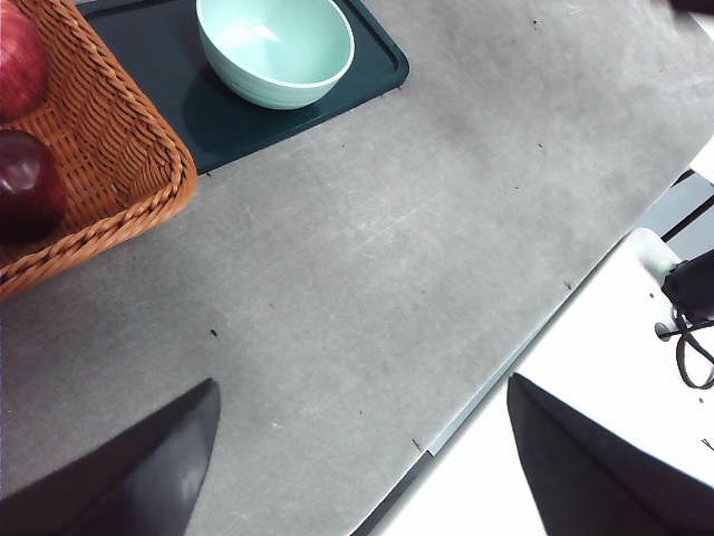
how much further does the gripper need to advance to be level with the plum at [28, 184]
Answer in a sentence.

Counting only the direction the gripper points, the plum at [28, 184] is ahead of the jaw tips by 6.5 in.

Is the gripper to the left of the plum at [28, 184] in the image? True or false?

False.

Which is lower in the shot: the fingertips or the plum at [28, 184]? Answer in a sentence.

In the shot, the fingertips appear lower than the plum at [28, 184].

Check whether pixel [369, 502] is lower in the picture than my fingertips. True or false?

True.

